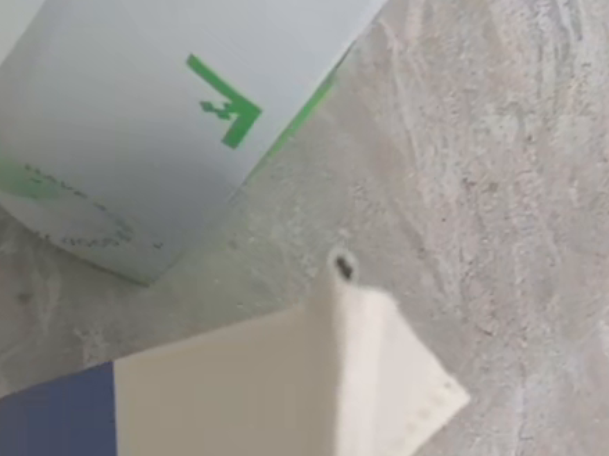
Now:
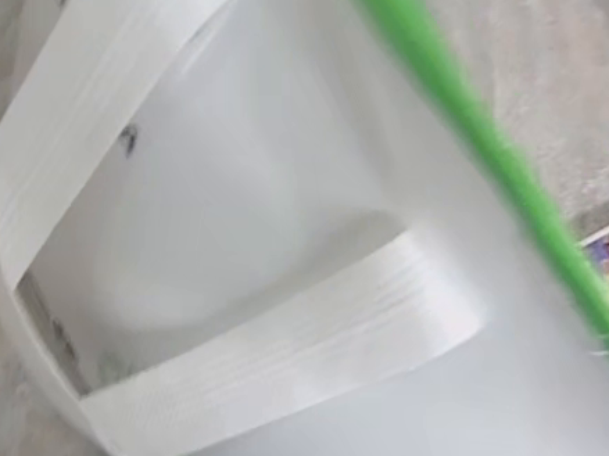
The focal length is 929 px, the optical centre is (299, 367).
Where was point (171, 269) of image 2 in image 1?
out of view
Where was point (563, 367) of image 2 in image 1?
out of view
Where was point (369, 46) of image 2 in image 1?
out of view
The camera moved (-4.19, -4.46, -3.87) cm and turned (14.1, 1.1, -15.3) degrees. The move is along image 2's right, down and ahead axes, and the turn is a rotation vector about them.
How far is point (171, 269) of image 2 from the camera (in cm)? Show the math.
In image 1: out of view, so can't triangulate
Estimated depth: about 25.1 cm
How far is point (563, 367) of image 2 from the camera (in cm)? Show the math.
In image 1: out of view, so can't triangulate
Estimated depth: about 18.0 cm
